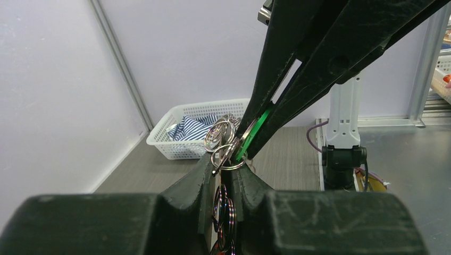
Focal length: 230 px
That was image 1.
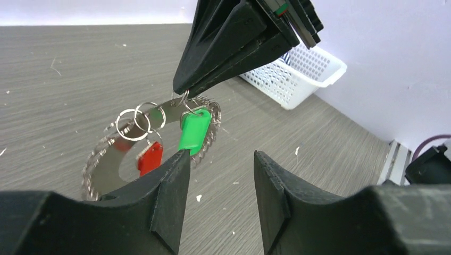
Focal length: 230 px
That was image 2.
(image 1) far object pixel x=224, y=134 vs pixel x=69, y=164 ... Pixel x=69, y=164.
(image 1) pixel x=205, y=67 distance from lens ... 84.6 cm.
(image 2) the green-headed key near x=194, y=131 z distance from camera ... 18.1 cm.
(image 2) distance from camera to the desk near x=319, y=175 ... 41.9 cm.
